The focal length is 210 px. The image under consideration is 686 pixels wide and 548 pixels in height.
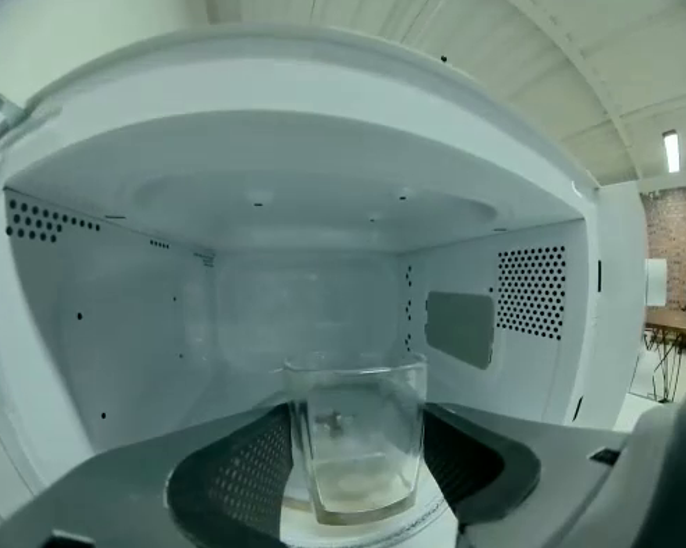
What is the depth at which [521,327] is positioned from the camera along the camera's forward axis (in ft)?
0.426

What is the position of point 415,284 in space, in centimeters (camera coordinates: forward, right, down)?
(29.0, 10.3, 1.4)

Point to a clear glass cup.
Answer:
(352, 436)

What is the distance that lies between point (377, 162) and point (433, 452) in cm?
12.3

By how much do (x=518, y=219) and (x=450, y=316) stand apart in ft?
0.432

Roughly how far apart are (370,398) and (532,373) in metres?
0.141

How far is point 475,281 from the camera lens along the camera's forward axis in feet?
0.604

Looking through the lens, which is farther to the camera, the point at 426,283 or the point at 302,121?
the point at 426,283

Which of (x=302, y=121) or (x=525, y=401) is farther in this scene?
(x=525, y=401)

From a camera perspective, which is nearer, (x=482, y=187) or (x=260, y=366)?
(x=482, y=187)

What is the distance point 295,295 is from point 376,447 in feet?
0.809

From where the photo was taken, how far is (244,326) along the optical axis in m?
0.284

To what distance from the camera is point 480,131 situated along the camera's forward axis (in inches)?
2.65

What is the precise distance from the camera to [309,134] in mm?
64

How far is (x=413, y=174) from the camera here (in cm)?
8.9

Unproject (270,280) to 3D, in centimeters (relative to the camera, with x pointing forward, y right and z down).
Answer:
(29.5, -10.3, 0.8)

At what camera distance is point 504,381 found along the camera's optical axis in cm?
13.7

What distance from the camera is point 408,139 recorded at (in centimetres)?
6.5
